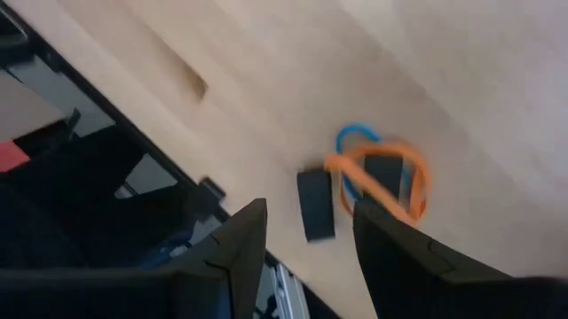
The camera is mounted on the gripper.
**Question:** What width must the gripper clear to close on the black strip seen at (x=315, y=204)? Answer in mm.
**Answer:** 22 millimetres.

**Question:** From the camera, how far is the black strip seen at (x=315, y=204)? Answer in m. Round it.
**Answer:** 0.19 metres.

